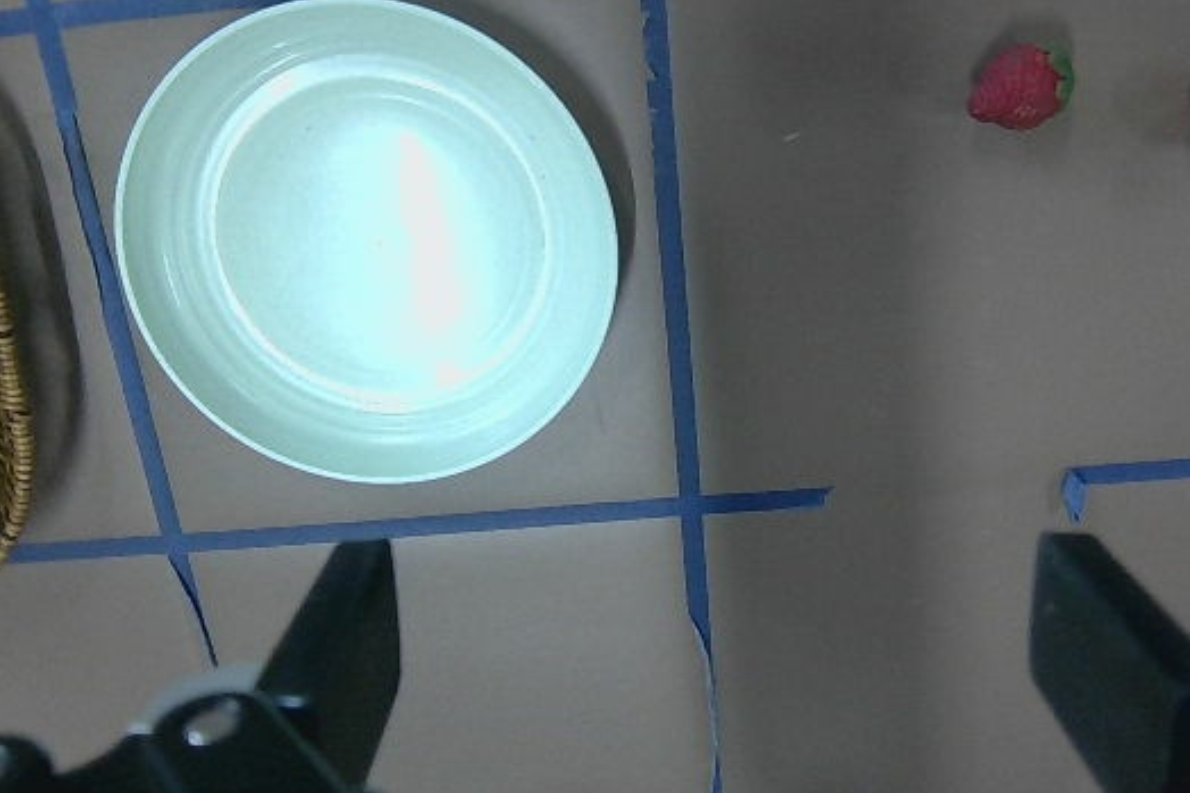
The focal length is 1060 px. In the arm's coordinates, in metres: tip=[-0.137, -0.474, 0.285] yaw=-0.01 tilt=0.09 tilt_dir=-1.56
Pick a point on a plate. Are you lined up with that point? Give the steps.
Plate: at (369, 239)
Going straight down, the gripper lands at: (677, 192)
Error right in the picture ≈ -0.127 m
Error up in the picture ≈ -0.016 m
Picture right, in the arm's axes = (cos(yaw), sin(yaw)) = (cos(-0.01), sin(-0.01)) = (1.000, -0.010)
Picture up, in the arm's axes = (-sin(yaw), cos(yaw)) = (0.010, 1.000)
Move = error right × picture right + error up × picture up = -0.127 × (1.000, -0.010) + (-0.016) × (0.010, 1.000) = (-0.127, -0.015) m
Target = tip + move = (-0.137, -0.474) + (-0.127, -0.015) = (-0.264, -0.489) m
Distance to move = √((-0.127)² + (-0.015)²) = 0.128 m
Lined up (within 0.02 m)? 0.128 ≥ 0.02, so no
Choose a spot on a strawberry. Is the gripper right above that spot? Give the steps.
Strawberry: at (1023, 87)
Going straight down, the gripper lands at: (677, 192)
Error right in the picture ≈ 0.126 m
Error up in the picture ≈ 0.042 m
Picture right, in the arm's axes = (cos(yaw), sin(yaw)) = (cos(-0.01), sin(-0.01)) = (1.000, -0.010)
Picture up, in the arm's axes = (-sin(yaw), cos(yaw)) = (0.010, 1.000)
Move = error right × picture right + error up × picture up = 0.126 × (1.000, -0.010) + 0.042 × (0.010, 1.000) = (0.126, 0.041) m
Target = tip + move = (-0.137, -0.474) + (0.126, 0.041) = (-0.011, -0.433) m
Distance to move = √(0.126² + 0.041²) = 0.133 m
Lined up (within 0.02 m)? 0.133 ≥ 0.02, so no
